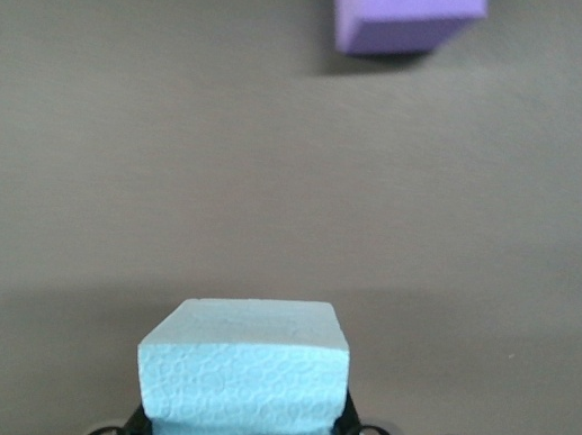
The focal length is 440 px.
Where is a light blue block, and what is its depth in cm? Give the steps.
Location: (243, 377)
Endpoints: (145, 408), (342, 408)
Span in the image = 342 - 145 = 197 px
Real span ≈ 5.9 cm
Distance from the camera = focal length × real span / span in the image = 440 × 5.9 / 197 = 13.2 cm
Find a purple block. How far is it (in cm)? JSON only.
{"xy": [386, 16], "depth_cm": 21.3}
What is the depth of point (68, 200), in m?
0.281
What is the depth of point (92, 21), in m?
0.265
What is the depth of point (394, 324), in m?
0.295
